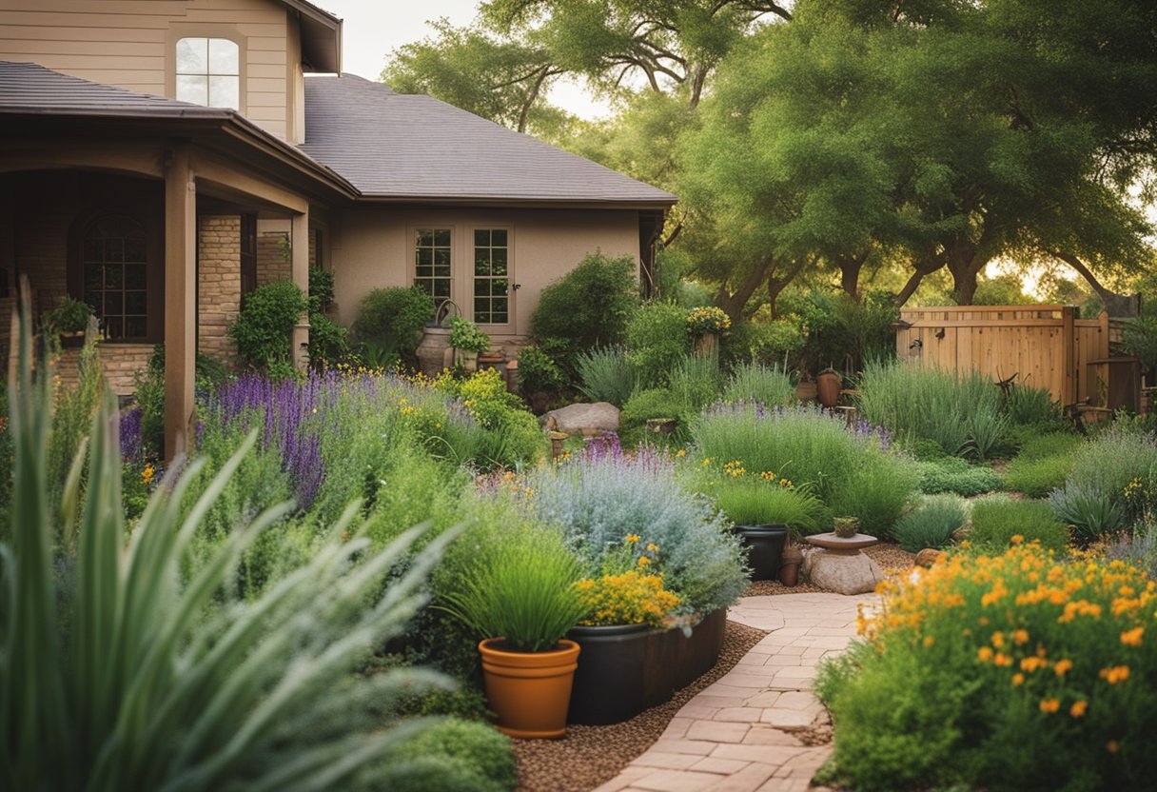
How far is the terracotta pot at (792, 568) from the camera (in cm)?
710.5
